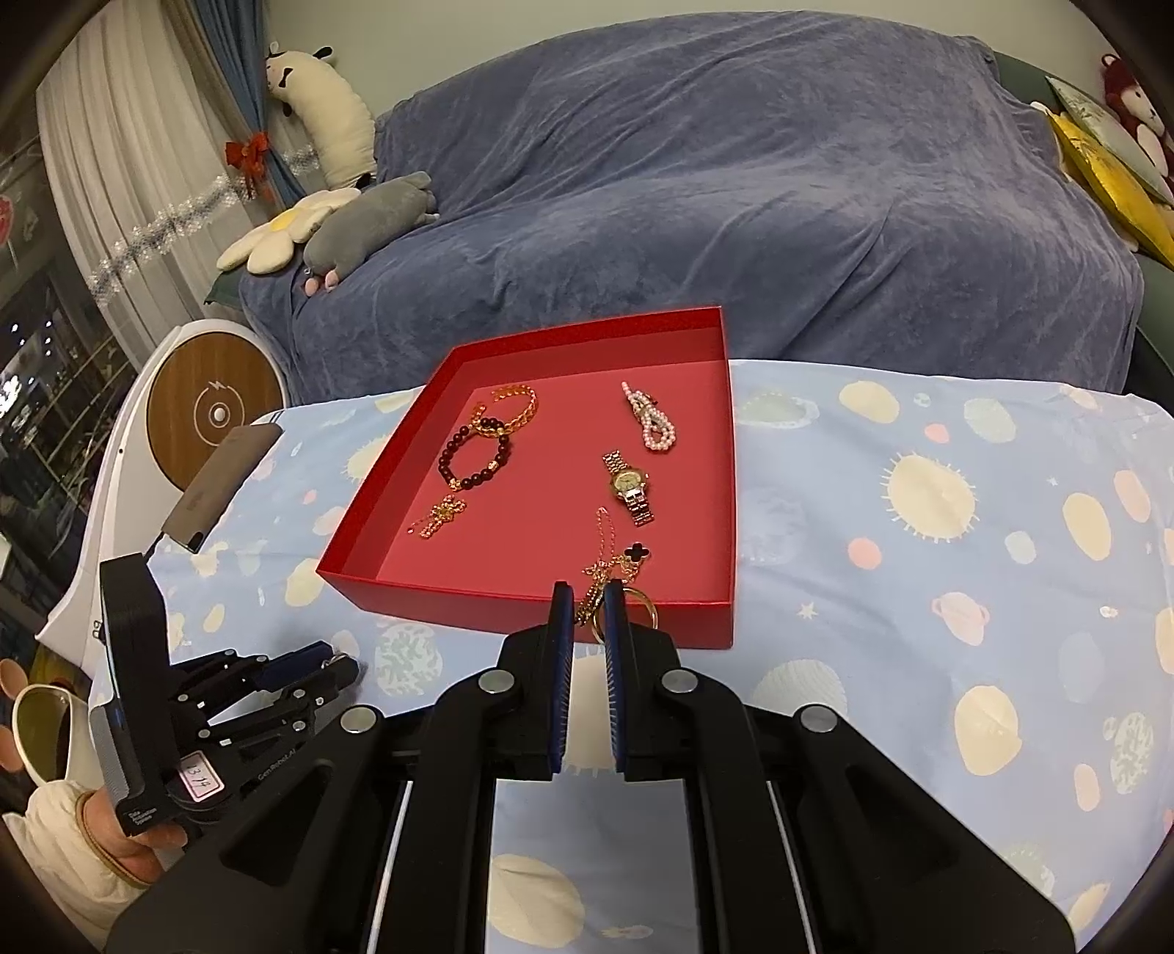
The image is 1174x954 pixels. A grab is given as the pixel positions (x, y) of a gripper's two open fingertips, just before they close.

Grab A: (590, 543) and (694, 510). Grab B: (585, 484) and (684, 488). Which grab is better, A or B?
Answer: B

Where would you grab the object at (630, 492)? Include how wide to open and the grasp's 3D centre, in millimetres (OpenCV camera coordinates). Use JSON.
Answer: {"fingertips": [[597, 507], [668, 494]], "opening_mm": 44, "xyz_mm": [27, 15, 272]}

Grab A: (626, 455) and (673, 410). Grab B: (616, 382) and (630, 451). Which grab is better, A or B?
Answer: A

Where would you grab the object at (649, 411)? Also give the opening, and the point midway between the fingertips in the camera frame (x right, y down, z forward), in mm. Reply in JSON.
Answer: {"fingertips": [[611, 437], [694, 413]], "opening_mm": 61, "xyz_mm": [45, -36, 311]}

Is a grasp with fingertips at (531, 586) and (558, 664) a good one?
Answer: Yes

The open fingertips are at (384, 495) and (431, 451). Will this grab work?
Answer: No

